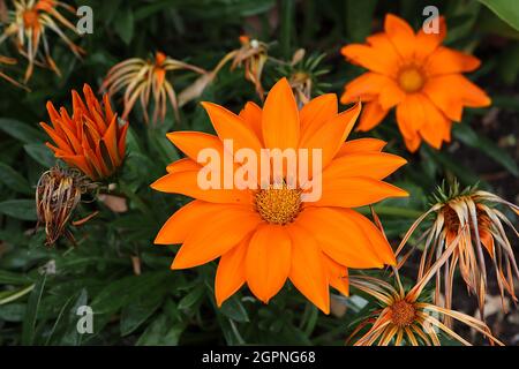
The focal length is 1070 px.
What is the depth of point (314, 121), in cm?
36.7
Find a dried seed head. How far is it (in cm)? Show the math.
Position in the image: (58, 200)
Opposite edges: (46, 245), (66, 170)
Span in the image = sqrt((66 - 46)**2 + (245 - 170)**2) = 78 px
True span ~ 2.6 cm
Distance from the camera = focal length * true span / span in the image = 1070 * 2.6 / 78 = 35.7 cm
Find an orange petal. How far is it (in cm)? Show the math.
Position in the image: (197, 191)
Opposite edges: (155, 181), (250, 200)
Span in the image = sqrt((250 - 155)**2 + (200 - 181)**2) = 97 px
True span ~ 3.2 cm
Distance from the camera = focal length * true span / span in the image = 1070 * 3.2 / 97 = 35.3 cm
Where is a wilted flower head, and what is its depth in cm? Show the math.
Position in the image: (408, 314)
Opposite edges: (351, 285), (502, 344)
Span in the image = sqrt((502 - 351)**2 + (344 - 285)**2) = 162 px
True span ~ 5.4 cm
Distance from the camera = focal length * true span / span in the image = 1070 * 5.4 / 162 = 35.7 cm
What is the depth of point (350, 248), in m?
0.346
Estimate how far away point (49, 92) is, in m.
0.480
